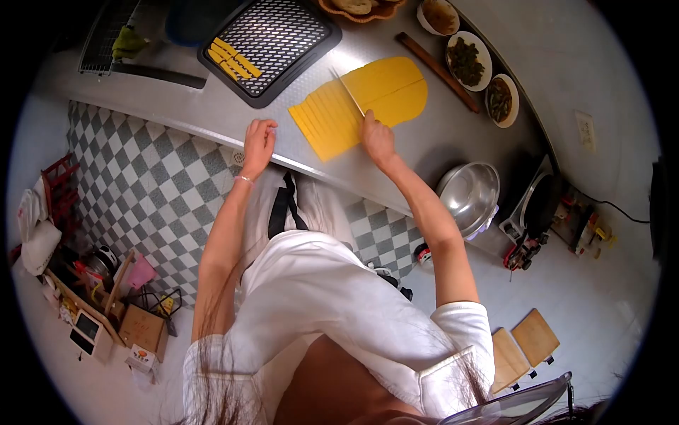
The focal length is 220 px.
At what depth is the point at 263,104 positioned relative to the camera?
41.8cm

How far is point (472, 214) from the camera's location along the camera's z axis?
653 millimetres

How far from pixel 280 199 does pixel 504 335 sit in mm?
1429

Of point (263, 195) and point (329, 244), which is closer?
point (329, 244)

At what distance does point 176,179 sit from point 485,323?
160.9 centimetres

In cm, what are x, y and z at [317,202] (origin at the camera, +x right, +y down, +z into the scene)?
(-4.7, -2.6, 55.0)

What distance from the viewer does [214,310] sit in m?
0.261

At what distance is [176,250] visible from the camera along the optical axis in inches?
57.18

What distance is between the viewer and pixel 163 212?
1270 millimetres

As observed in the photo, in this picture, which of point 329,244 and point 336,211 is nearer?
point 329,244

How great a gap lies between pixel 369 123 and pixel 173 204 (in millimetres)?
1488

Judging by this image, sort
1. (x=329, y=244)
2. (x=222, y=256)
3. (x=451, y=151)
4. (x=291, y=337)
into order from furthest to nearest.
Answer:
1. (x=451, y=151)
2. (x=329, y=244)
3. (x=222, y=256)
4. (x=291, y=337)

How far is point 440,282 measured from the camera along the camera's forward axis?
0.292 metres

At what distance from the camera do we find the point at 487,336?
0.603 ft

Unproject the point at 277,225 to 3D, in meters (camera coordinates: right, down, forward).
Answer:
(-0.116, 0.026, 0.415)

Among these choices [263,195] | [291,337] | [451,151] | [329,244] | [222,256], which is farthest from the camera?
[451,151]

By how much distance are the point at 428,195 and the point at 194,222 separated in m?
1.523

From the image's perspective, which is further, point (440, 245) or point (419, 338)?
point (440, 245)

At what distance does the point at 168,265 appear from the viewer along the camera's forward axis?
1.511m

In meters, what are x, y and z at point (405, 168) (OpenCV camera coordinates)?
(0.132, -0.086, 0.396)

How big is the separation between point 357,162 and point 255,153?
9.56 inches

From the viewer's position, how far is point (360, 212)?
60.00 inches

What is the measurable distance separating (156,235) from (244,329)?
1808mm
